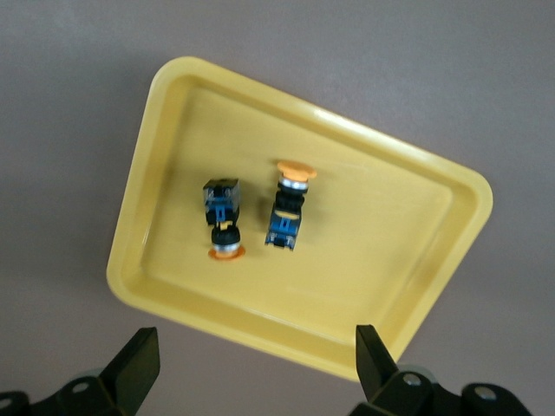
### In three-dimensional space, how far apart are point (194,252) and point (86,139) in cm? Roughly is fine.
16 centimeters.

### How long would a straight line from point (429,291) to point (134,372) be in cm? Roughly is fine.
30 centimeters.

### Estimate the camera's range to point (134,372). (in cm) Roughly is fine.
12 centimeters.

### Give me the direct distance from point (125,334) to point (351,184). (in cm) Roughly is fine.
32 centimeters.

### Where along the depth axis is point (86,139), counting from the camera in cm? Roughly is fine.
33 centimeters.

### Let me know the depth of point (351,184). (in cm) Roughly is fine.
34 centimeters.

### What distance is point (125,334) from the camera at in cm? Roughly is fine.
41 centimeters.

### More than 60 centimeters between the camera and point (194,252)? (Y/N)
N.

